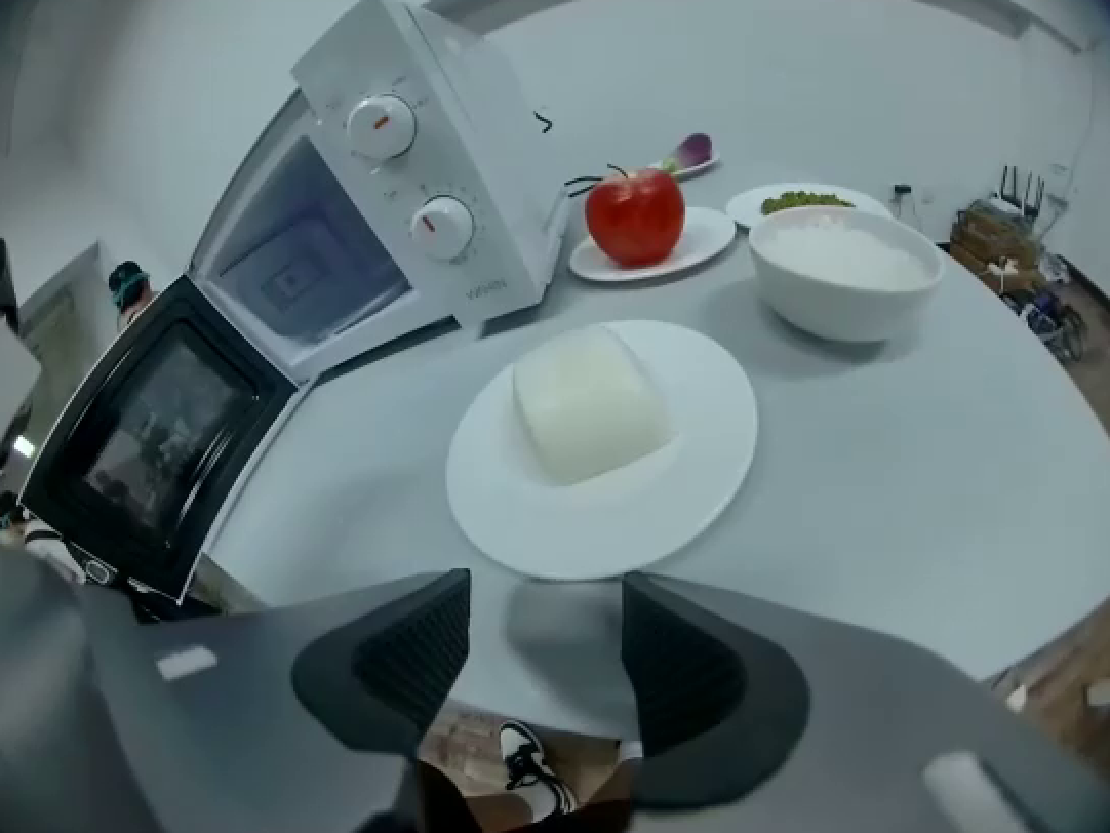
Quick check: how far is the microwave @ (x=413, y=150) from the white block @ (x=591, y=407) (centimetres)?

~19.4cm

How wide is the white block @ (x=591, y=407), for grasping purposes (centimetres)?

~5.5cm

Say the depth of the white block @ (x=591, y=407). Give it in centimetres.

~12.4cm

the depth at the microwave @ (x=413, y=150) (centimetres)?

~14.6cm

